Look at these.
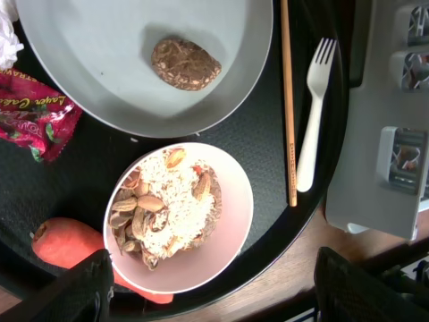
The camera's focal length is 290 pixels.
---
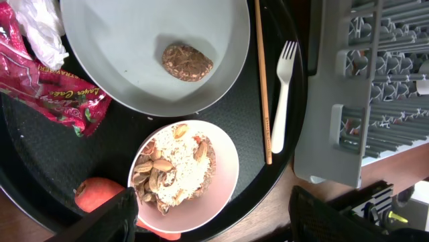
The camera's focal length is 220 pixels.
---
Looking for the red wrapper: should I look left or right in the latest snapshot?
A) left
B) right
A
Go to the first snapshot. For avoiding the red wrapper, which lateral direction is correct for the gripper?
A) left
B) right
B
